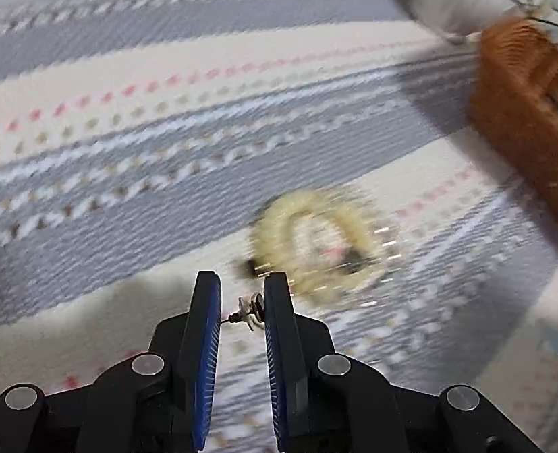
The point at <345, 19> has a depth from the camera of 30 cm.
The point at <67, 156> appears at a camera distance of 17 cm.
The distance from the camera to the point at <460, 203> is 24 cm.
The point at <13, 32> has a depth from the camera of 18 cm.
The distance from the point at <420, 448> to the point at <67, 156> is 17 cm.
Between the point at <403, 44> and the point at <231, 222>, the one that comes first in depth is the point at <231, 222>.
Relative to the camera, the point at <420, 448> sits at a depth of 7 cm.
